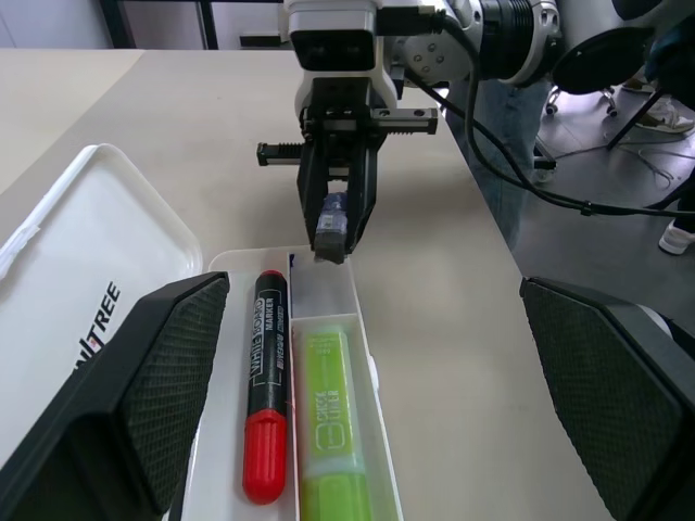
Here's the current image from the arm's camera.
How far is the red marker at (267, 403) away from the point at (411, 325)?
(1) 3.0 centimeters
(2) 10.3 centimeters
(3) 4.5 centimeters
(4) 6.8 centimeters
2
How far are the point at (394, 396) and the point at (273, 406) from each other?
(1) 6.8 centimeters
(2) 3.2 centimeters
1
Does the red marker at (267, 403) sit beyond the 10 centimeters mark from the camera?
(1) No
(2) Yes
2
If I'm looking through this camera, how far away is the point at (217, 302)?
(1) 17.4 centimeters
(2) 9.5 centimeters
2
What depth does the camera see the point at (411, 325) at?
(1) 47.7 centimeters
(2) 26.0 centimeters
2
